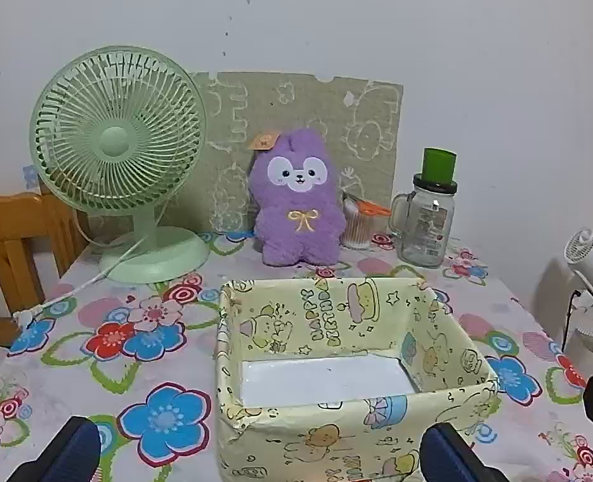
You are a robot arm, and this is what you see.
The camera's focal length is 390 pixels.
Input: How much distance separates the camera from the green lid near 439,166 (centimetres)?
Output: 56.7 centimetres from the camera.
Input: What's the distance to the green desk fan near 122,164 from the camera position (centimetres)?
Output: 41.5 centimetres, roughly.
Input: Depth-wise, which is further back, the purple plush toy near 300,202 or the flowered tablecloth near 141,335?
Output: The purple plush toy is the farther one.
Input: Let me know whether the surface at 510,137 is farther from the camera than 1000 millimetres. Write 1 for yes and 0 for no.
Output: 0
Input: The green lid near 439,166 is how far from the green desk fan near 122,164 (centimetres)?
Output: Around 44.5 centimetres.
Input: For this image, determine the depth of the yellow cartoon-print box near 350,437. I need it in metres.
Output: It's 0.218 metres away.
